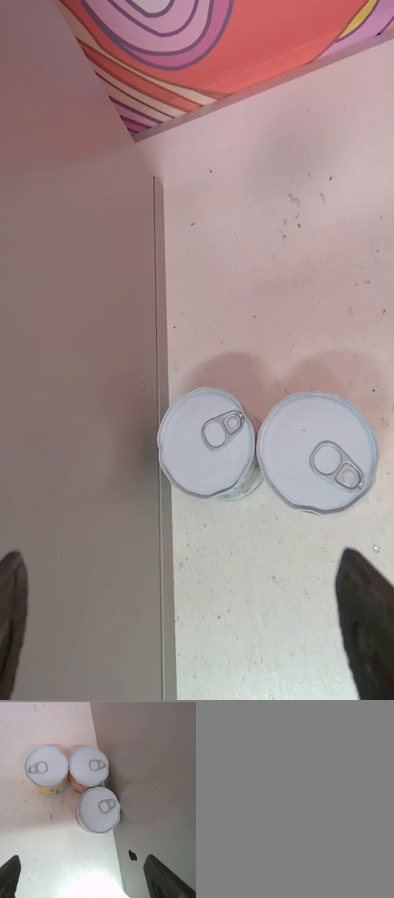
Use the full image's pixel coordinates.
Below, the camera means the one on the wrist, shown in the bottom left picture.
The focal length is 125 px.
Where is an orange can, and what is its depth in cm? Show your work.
Position in the image: (88, 766)
Edge pixels: (79, 747), (96, 786)
Size in the image = sqrt((96 - 79)^2 + (786 - 747)^2) = 43 px
True size ≈ 7.5 cm
Distance = focal length * true size / size in the image = 125 * 7.5 / 43 = 21.8 cm
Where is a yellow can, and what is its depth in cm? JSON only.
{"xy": [46, 765], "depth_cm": 21.9}
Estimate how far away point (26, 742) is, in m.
0.292
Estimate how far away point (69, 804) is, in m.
0.269
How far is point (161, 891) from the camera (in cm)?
7.9
